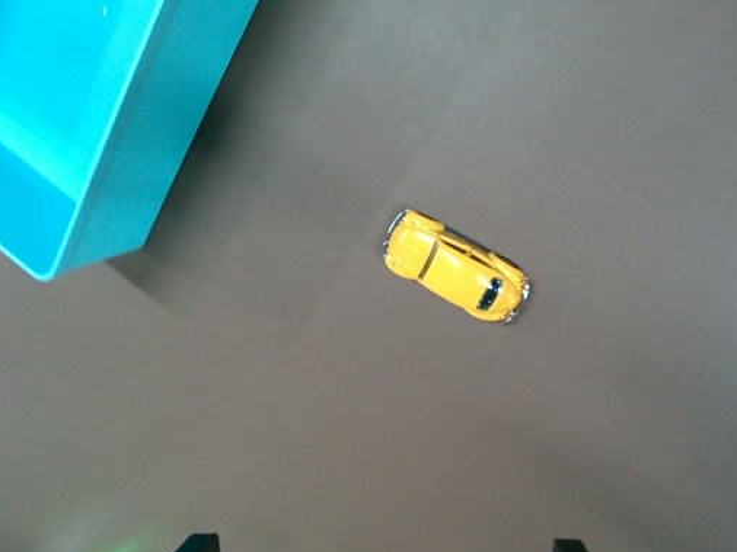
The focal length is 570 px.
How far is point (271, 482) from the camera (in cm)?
53.3
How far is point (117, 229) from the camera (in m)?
0.43
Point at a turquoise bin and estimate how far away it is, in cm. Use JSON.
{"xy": [83, 95], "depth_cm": 46.4}
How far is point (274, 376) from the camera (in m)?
0.50
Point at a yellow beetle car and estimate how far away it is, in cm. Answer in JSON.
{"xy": [423, 251], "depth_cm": 40.5}
